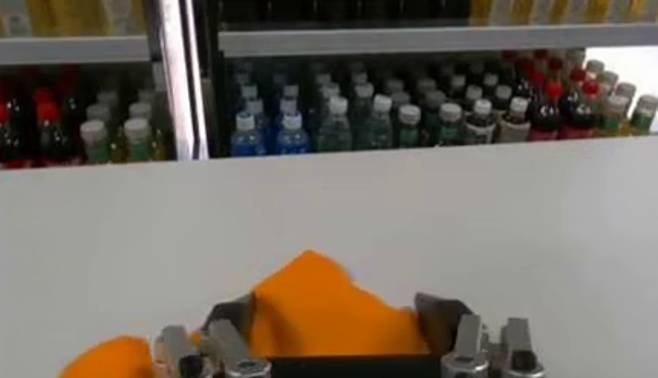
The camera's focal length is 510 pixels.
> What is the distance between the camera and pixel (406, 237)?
11.2 inches
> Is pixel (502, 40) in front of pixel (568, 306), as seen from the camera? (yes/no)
no
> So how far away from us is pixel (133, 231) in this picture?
10.9 inches
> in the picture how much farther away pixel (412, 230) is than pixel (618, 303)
1.6 inches
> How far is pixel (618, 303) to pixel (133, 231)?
10.0 inches
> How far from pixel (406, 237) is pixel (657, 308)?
5.1 inches
